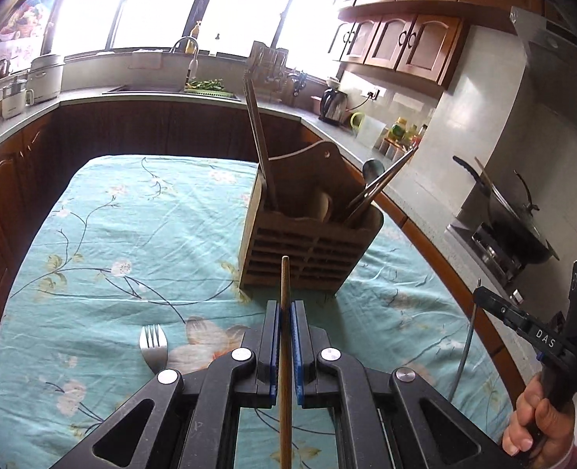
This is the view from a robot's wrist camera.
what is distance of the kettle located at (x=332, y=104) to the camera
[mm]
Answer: 1318
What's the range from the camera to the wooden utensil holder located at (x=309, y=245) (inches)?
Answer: 10.4
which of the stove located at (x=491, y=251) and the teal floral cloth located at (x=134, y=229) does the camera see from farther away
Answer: stove
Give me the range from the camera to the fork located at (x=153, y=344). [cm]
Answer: 18.5
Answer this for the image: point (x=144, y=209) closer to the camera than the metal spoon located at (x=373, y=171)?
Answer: no
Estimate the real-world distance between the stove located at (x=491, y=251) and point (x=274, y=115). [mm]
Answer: 1180
